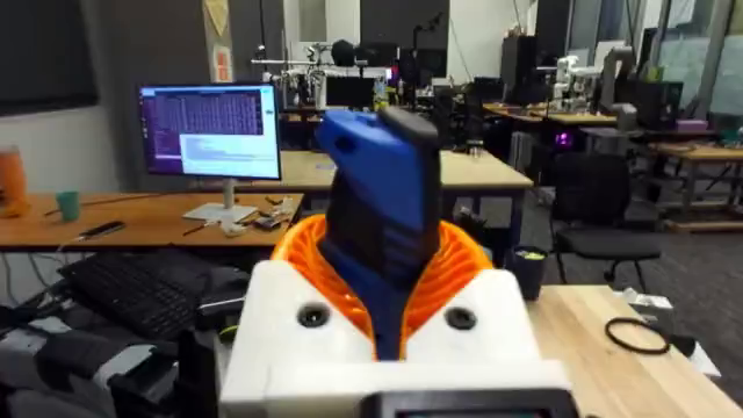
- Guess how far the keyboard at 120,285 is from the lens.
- 96.0 centimetres
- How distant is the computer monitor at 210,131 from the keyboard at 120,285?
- 85.5 centimetres
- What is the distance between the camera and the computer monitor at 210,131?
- 167.3 centimetres
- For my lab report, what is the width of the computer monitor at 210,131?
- 35.7 centimetres
